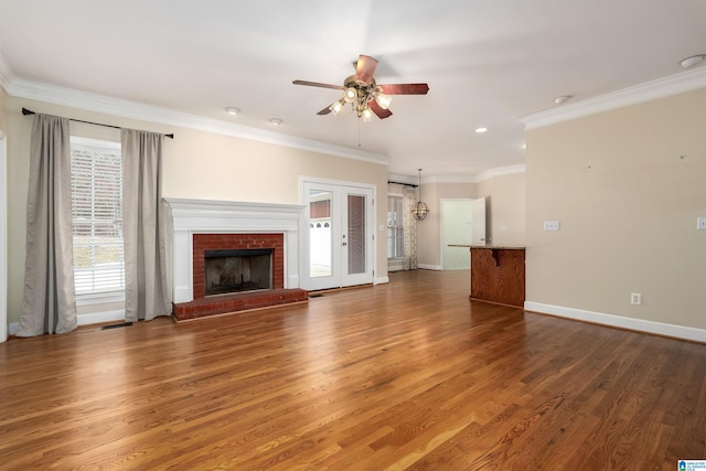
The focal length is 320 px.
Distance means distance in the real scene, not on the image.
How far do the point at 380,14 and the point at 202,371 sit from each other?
10.1ft

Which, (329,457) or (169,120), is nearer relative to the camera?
(329,457)

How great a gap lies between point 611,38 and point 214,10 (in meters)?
3.20

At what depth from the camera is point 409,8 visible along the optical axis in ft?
7.46

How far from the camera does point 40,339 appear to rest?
334 cm

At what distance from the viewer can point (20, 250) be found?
3.48 m

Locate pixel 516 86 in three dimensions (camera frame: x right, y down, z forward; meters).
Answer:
(1.84, -1.67, 3.54)

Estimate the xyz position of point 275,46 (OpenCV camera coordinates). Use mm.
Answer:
(-681, -1652, 2768)

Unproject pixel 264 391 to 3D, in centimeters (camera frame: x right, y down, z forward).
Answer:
(-63, 110, 222)

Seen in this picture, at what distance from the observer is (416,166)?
7.94m

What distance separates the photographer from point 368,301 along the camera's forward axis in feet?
16.8

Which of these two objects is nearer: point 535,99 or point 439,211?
point 535,99

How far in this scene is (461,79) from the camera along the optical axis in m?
3.37

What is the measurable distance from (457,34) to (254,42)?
170 cm

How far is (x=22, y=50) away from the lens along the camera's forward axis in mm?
2828

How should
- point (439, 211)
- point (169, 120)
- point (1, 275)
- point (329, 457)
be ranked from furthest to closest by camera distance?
point (439, 211) → point (169, 120) → point (1, 275) → point (329, 457)

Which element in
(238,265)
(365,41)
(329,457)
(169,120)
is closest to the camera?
(329,457)

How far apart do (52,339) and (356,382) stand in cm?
336

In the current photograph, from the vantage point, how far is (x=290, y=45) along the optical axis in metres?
2.75

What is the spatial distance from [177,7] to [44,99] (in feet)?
8.44

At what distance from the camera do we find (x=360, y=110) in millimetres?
3053

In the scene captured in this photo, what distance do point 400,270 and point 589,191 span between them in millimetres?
5733

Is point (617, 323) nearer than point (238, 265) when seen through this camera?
Yes
